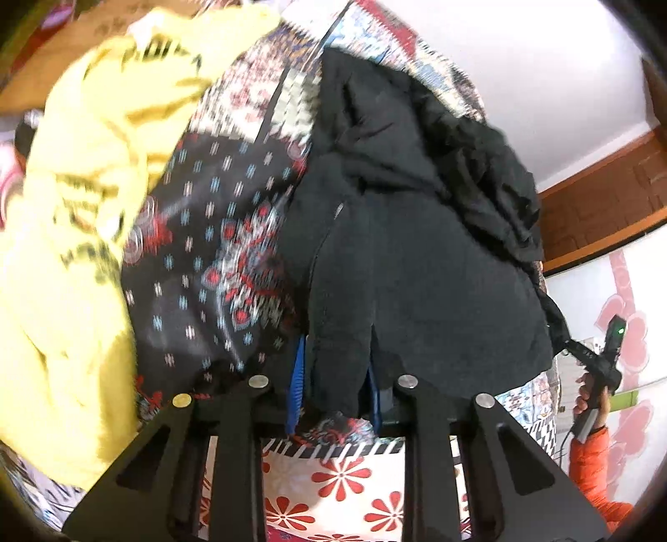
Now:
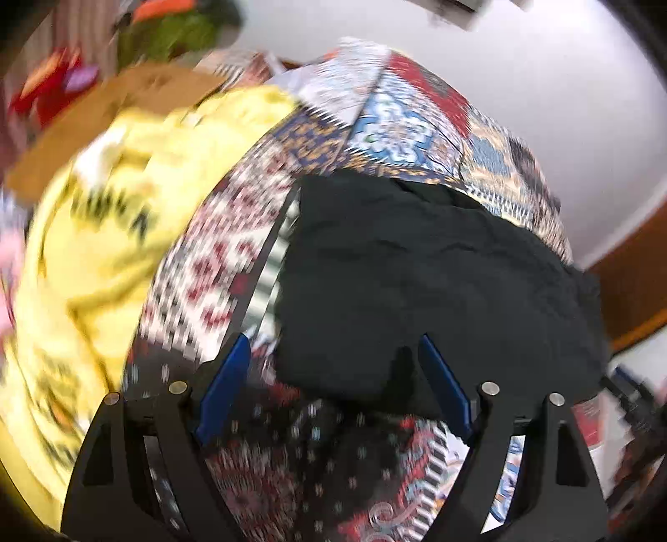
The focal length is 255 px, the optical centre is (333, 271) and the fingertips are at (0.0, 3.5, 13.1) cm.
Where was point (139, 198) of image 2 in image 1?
[190, 51]
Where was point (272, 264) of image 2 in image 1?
[282, 102]
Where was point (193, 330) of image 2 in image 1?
[237, 124]
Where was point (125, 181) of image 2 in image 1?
[177, 41]
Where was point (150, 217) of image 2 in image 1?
[202, 61]
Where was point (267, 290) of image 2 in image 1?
[283, 112]
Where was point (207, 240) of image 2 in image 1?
[237, 83]
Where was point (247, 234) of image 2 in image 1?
[262, 85]
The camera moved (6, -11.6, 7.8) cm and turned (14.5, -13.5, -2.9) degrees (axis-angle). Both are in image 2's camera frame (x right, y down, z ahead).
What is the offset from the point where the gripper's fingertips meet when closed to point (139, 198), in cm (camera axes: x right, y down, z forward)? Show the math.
In image 1: (190, 51)
Lens distortion: significant, but it mostly cancels in the depth
With the camera's turn undone = (190, 51) rotated by (-14.5, 13.5, 2.9) degrees = (283, 153)
Shift in x = 283 - 139 = 144 px
Pixels from centre = 283 - 333 = -50 px
Depth = (focal length * move right - pixels from centre * move ahead) / shift = (255 * 6 - (-50) * 7.8) / 144 = (1530 - (-390)) / 144 = 1920 / 144 = 13.3 cm
Right of the camera ≈ -13.4 cm
Down from the camera ≈ -5.0 cm
Offset = (right, down, depth) - fingertips = (-13.4, -5.0, 13.3) - (0.0, 3.5, 13.1) = (-13.4, -8.5, 0.2) cm
Would closing now pinch that exact spot? no
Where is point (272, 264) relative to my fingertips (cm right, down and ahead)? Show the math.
In image 1: (282, 102)
Lens distortion: too large to triangulate
Depth ≈ 19.8 cm
Right of the camera ≈ -4.9 cm
Down from the camera ≈ -0.5 cm
Offset = (right, down, depth) - fingertips = (-4.9, -0.5, 19.8) - (0.0, 3.5, 13.1) = (-4.9, -4.0, 6.7) cm
Would closing now pinch that exact spot? no
